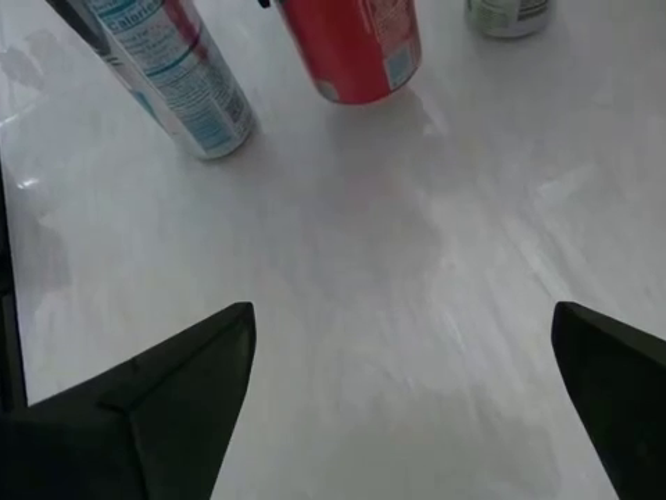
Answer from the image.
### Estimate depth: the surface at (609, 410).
The depth is 3.2 inches.

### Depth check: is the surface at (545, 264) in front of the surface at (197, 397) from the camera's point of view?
no

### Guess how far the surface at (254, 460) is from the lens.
Around 8.9 inches.

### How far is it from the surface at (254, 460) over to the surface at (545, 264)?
About 7.0 inches, straight-line.

